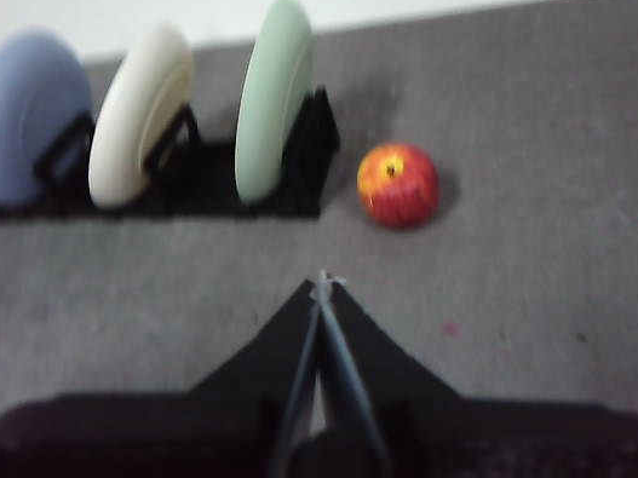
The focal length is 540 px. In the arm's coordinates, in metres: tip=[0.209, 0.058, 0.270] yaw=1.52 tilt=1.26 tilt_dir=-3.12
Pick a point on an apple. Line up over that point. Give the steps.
Apple: at (396, 183)
Going straight down, the gripper lands: below the picture
Gap right in the picture ≈ 0.020 m
Gap up in the picture ≈ 0.263 m
Picture right, in the arm's axes = (cos(yaw), sin(yaw)) = (cos(1.52), sin(1.52)) = (0.051, 0.999)
Picture up, in the arm's axes = (-sin(yaw), cos(yaw)) = (-0.999, 0.051)
Move = gap right × picture right + gap up × picture up = 0.020 × (0.051, 0.999) + 0.263 × (-0.999, 0.051) = (-0.262, 0.033) m
New position = tip + move = (0.209, 0.058) + (-0.262, 0.033) = (-0.053, 0.091) m
Length of the move = √((-0.262)² + 0.033²) = 0.264 m
Lined up before the move (within 0.02 m)? 0.264 ≥ 0.02, so no
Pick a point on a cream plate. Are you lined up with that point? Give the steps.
Cream plate: at (139, 114)
Going straight down, the gripper lands: below the picture
Gap right in the picture ≈ -0.194 m
Gap up in the picture ≈ 0.325 m
Picture right, in the arm's axes = (cos(yaw), sin(yaw)) = (cos(1.52), sin(1.52)) = (0.051, 0.999)
Picture up, in the arm's axes = (-sin(yaw), cos(yaw)) = (-0.999, 0.051)
Move = gap right × picture right + gap up × picture up = -0.194 × (0.051, 0.999) + 0.325 × (-0.999, 0.051) = (-0.335, -0.177) m
New position = tip + move = (0.209, 0.058) + (-0.335, -0.177) = (-0.126, -0.119) m
Length of the move = √((-0.335)² + (-0.177)²) = 0.379 m
Lined up (within 0.02 m)? 0.379 ≥ 0.02, so no
